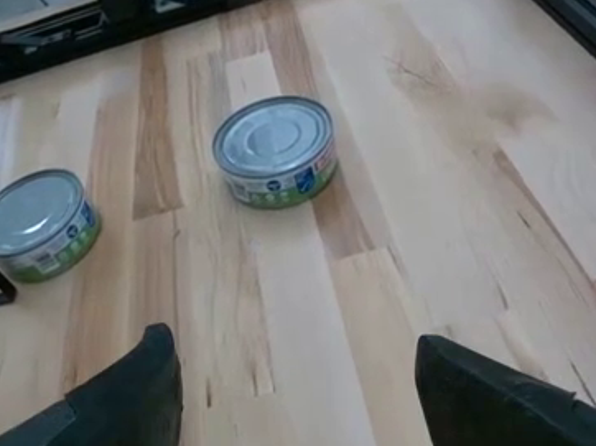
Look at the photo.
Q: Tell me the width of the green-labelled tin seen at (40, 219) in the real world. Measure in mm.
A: 80 mm wide.
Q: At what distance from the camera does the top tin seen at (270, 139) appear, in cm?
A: Somewhere near 37.0 cm.
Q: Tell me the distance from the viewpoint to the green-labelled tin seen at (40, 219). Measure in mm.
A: About 379 mm from the camera.
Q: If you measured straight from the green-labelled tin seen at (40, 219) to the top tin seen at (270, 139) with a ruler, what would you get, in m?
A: About 0.173 m.
